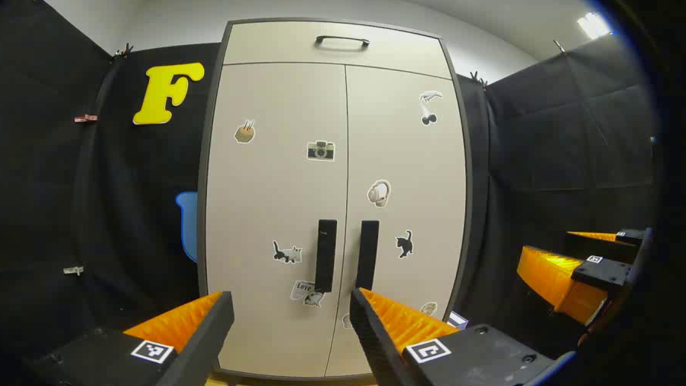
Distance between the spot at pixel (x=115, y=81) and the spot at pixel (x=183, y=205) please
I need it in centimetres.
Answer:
78.4 cm
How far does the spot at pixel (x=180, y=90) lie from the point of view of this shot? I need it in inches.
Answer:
29.3 in
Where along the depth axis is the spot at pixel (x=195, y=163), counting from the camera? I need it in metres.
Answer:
0.762 m
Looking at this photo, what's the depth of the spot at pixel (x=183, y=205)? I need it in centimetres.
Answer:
74.2 cm
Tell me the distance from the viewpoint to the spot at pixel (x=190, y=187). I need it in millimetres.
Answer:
758 mm
